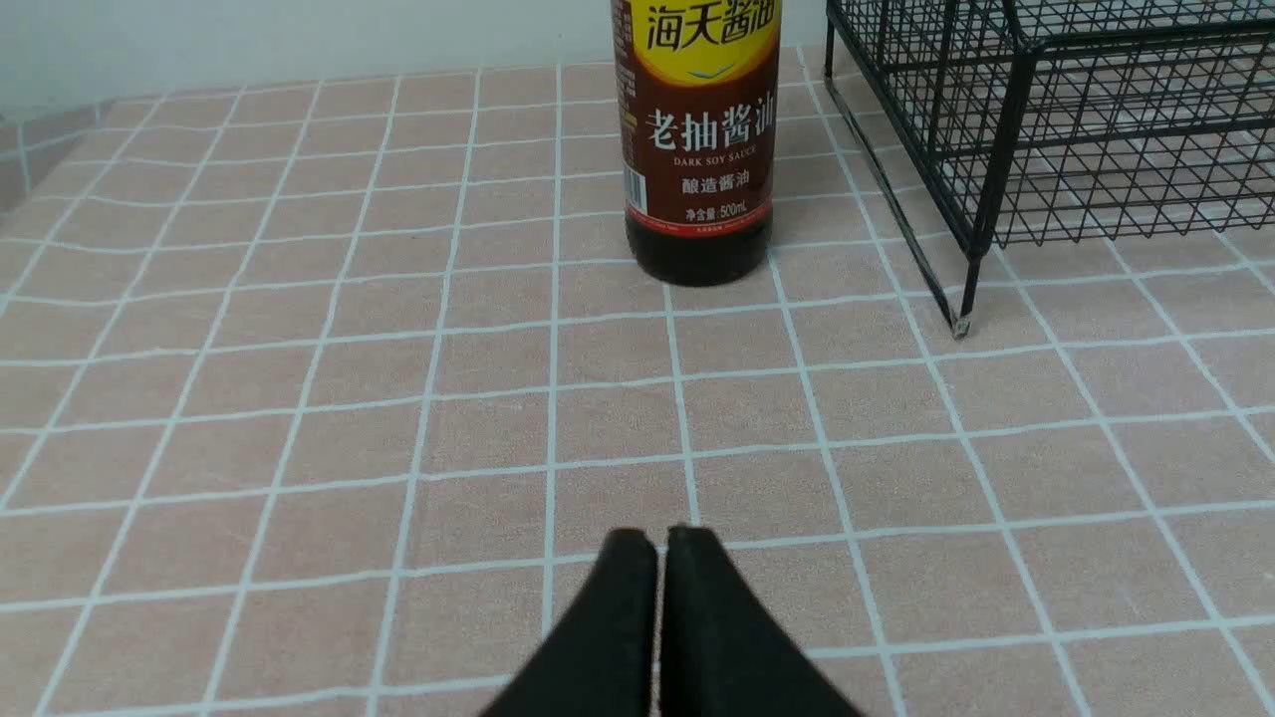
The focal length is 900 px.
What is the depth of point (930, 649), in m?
0.270
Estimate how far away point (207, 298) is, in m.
0.412
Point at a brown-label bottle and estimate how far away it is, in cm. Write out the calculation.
Pixel: (698, 148)
Endpoints: (621, 142), (774, 142)
Apparent span = 774 - 621 = 153 px
Physical span: about 6.3 cm
Distance from the camera = focal length * physical span / apparent span = 900 * 6.3 / 153 = 37.1 cm
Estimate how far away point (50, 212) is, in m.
0.470
